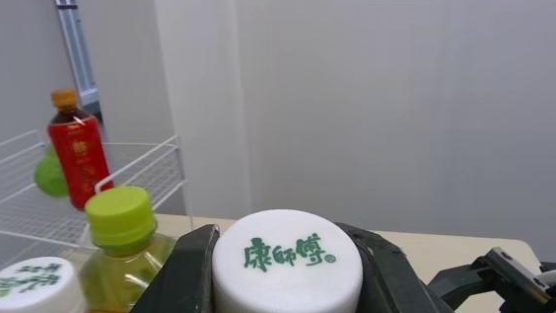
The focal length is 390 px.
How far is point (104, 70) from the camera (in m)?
0.749
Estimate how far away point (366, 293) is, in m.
0.075
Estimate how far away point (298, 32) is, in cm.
84.9
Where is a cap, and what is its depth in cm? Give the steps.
Location: (287, 268)
Opposite edges: (214, 290), (359, 290)
Size in pixels = 359 - 214 = 145 px
Physical size ~ 2.8 cm
Depth = focal length * physical size / size in pixels = 390 * 2.8 / 145 = 7.5 cm
